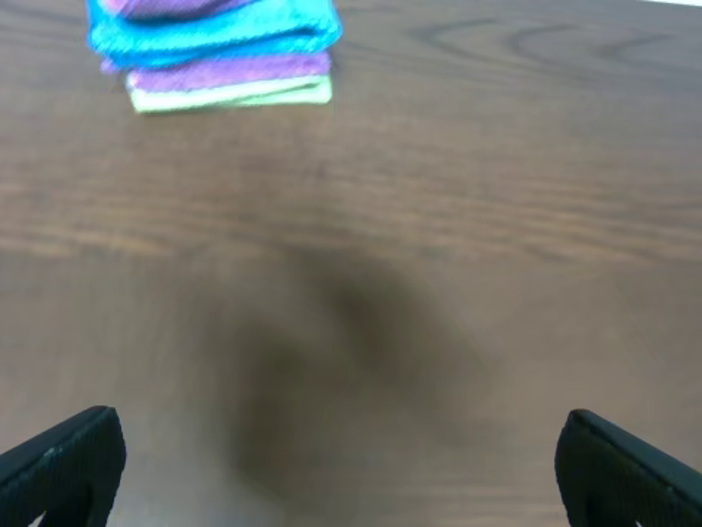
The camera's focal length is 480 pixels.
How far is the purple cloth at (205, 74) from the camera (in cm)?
34.5
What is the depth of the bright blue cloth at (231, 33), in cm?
31.0
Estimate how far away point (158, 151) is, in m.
0.34
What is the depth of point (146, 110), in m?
0.36
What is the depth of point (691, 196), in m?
0.40
